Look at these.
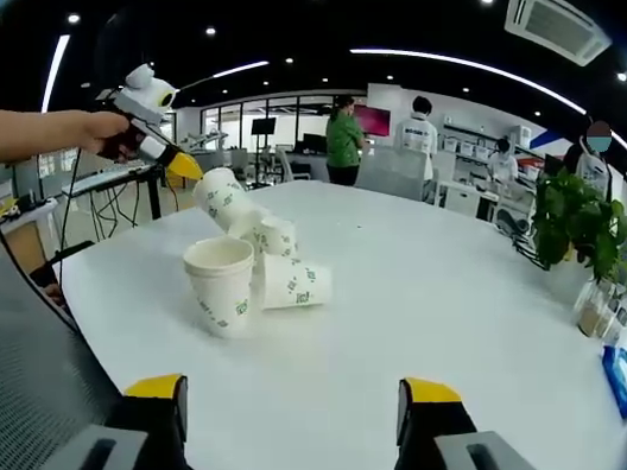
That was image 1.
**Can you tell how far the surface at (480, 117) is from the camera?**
roughly 142.2 inches

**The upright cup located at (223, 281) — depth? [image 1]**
roughly 8.8 inches

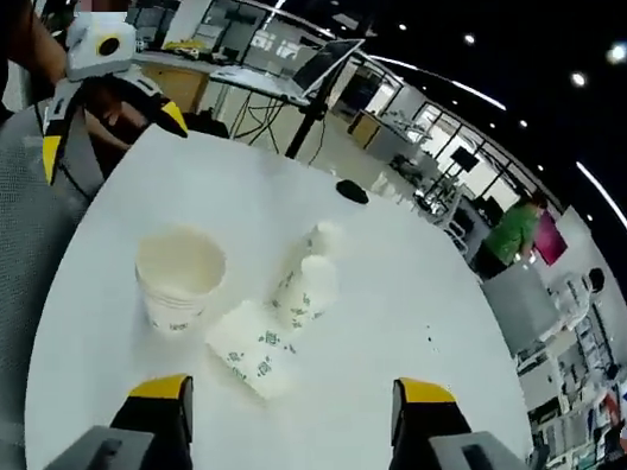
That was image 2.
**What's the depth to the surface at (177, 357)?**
roughly 7.6 inches

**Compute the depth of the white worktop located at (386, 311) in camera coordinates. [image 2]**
roughly 16.5 inches

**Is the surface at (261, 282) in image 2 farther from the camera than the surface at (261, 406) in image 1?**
yep

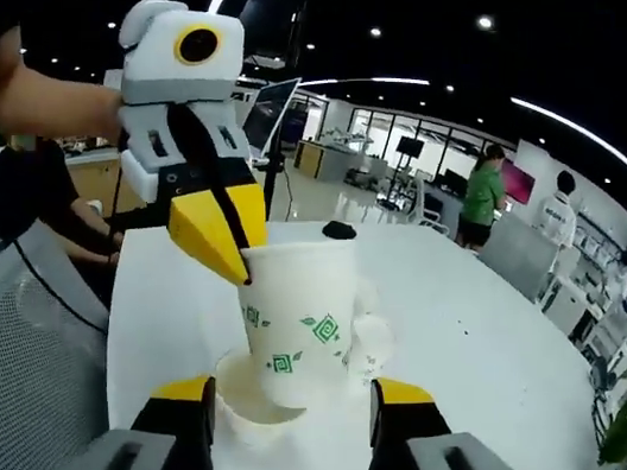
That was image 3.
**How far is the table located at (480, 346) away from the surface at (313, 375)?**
roughly 18.8 inches

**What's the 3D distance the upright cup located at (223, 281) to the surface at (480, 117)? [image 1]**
roughly 207.6 inches

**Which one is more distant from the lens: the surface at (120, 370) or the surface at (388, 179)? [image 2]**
the surface at (388, 179)

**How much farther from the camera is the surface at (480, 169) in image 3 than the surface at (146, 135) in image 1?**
62.5 inches

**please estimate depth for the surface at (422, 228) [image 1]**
roughly 28.0 inches

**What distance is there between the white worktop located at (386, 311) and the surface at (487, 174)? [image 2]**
roughly 194.3 inches

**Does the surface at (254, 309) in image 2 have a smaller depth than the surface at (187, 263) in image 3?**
yep

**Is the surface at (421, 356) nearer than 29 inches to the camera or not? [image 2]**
yep

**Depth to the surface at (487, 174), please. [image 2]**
roughly 153.4 inches

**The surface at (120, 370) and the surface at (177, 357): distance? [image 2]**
roughly 2.4 inches

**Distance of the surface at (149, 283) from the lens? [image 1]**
roughly 12.6 inches

